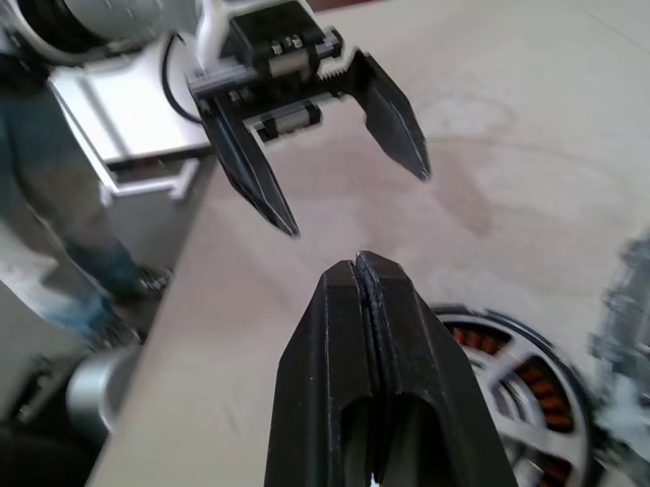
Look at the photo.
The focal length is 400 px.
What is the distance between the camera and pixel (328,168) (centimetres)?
I'd estimate 29.8 centimetres.
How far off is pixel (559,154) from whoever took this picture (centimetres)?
I'd say 26.2 centimetres.
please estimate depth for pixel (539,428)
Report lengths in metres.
Around 0.139 metres.
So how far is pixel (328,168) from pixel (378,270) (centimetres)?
About 22.4 centimetres, straight-line.
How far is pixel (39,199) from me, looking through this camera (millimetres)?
About 865 millimetres from the camera.
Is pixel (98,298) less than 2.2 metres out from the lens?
yep
